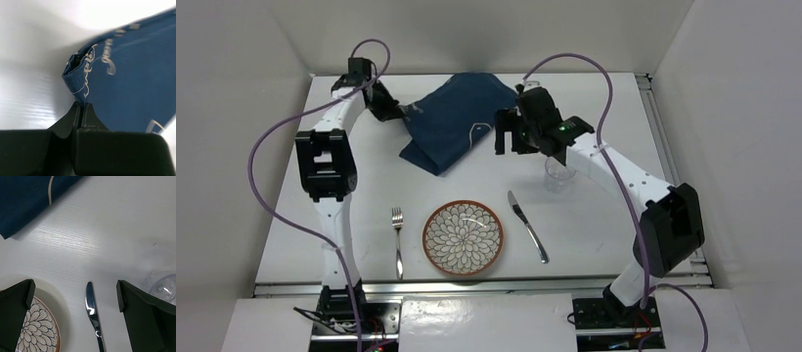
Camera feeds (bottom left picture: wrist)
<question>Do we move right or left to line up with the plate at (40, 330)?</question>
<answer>Left</answer>
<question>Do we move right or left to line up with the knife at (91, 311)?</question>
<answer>Right</answer>
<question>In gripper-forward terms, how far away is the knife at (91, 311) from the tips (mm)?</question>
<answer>48mm</answer>
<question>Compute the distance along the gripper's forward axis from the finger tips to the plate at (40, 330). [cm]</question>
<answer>2.2cm</answer>
